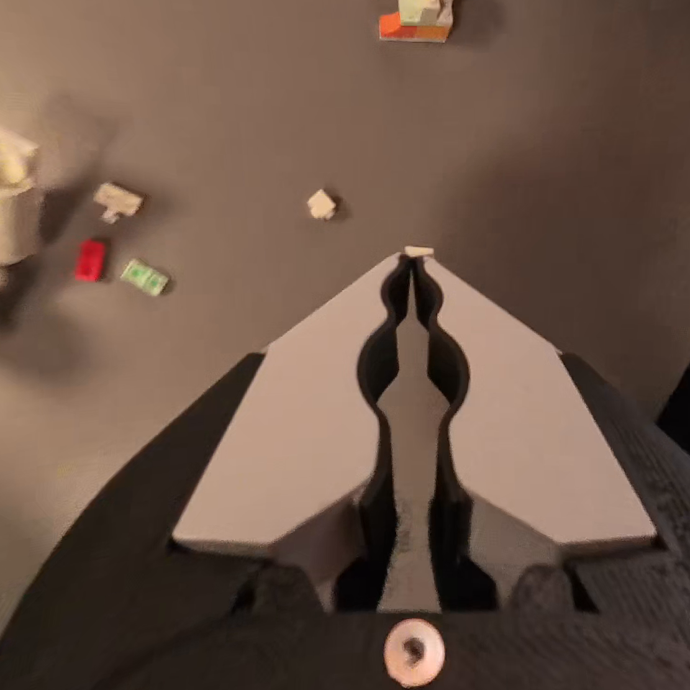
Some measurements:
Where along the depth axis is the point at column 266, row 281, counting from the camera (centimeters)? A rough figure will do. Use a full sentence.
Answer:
The point at column 266, row 281 lies at roughly 23 cm from the camera.
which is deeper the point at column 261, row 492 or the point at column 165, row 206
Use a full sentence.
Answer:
Measured from the camera, the farther of the point at column 261, row 492 and the point at column 165, row 206 is the point at column 165, row 206.
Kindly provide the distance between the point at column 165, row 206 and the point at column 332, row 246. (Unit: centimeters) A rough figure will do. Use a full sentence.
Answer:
The actual distance between the point at column 165, row 206 and the point at column 332, row 246 is close to 7 cm.
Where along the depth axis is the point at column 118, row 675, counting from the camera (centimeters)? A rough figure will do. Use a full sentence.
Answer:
The camera is separated from the point at column 118, row 675 by 6 cm.
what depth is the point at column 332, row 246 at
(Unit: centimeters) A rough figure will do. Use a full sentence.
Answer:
The camera sees the point at column 332, row 246 at a depth of 23 cm.
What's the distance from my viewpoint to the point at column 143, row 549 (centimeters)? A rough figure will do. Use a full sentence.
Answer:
The point at column 143, row 549 lies at roughly 7 cm from the camera.
